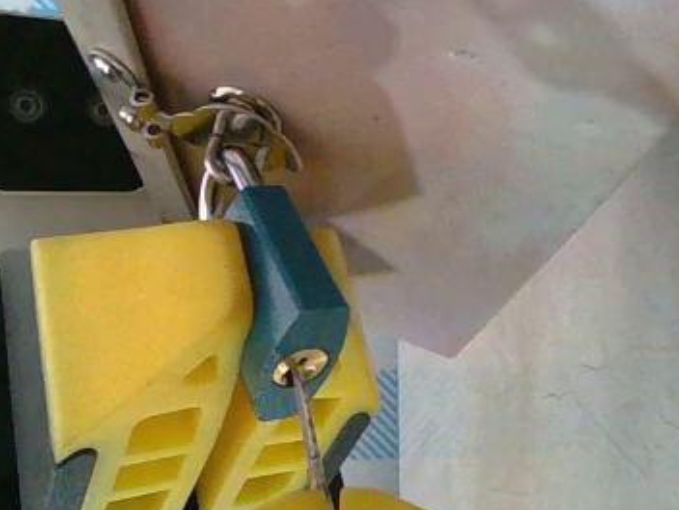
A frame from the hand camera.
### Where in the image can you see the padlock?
(290, 284)

